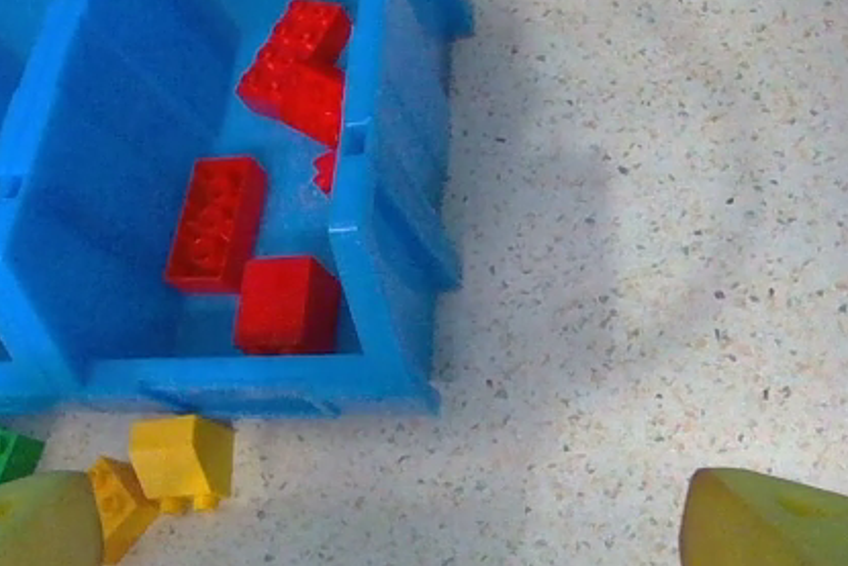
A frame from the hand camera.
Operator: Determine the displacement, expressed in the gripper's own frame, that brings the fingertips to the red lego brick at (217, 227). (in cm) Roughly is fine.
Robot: left: 8cm, down: 10cm, forward: 26cm
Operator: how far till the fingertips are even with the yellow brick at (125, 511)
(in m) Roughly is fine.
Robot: roughly 0.17m
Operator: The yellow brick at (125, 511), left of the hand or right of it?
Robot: left
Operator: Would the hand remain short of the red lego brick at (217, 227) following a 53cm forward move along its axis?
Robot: no
